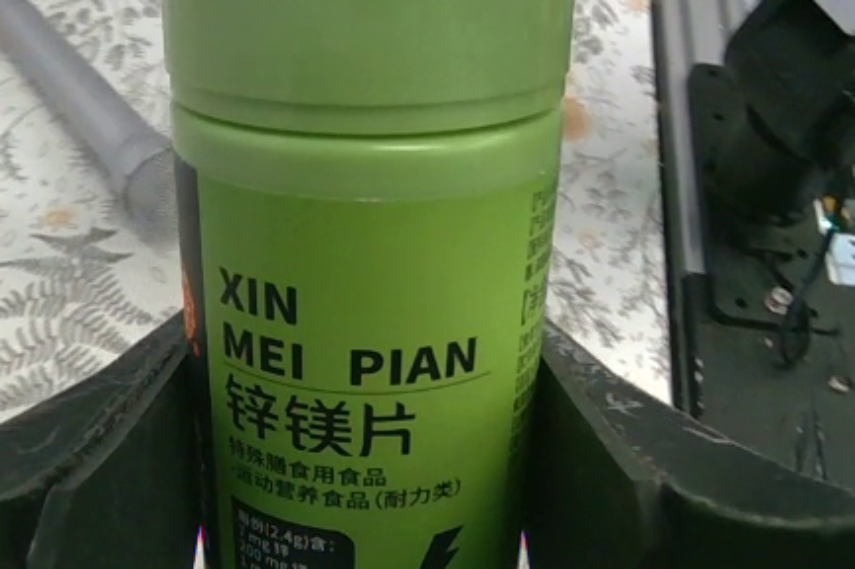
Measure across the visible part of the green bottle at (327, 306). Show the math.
Real span ≈ 4.4 cm
Endpoints: (186, 306), (542, 306)
Span in pixels = 542 - 186 = 356 px
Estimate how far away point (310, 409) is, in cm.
9.9
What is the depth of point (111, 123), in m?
0.498
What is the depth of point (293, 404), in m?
0.099
